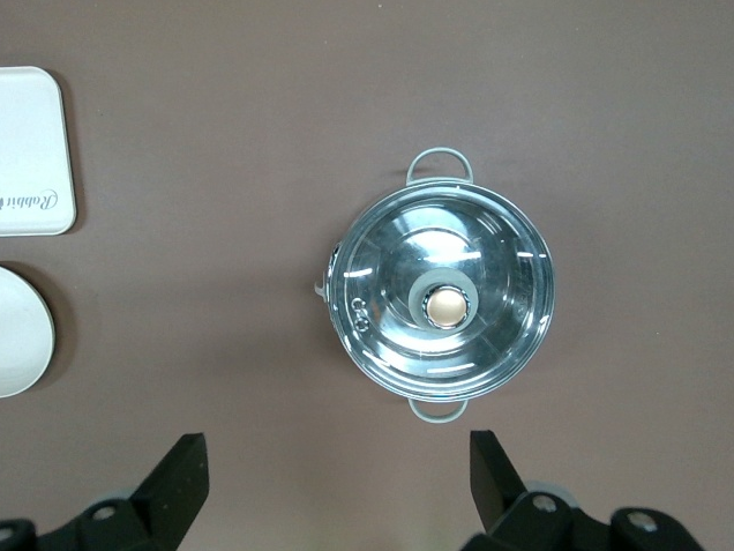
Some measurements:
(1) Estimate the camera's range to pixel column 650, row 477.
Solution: around 0.640 m
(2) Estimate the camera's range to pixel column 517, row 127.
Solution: around 0.580 m
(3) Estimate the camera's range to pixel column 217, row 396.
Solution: around 0.661 m
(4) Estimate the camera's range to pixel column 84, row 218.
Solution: around 0.633 m
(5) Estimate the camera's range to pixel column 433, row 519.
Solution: around 0.670 m
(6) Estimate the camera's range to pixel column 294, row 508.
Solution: around 0.683 m
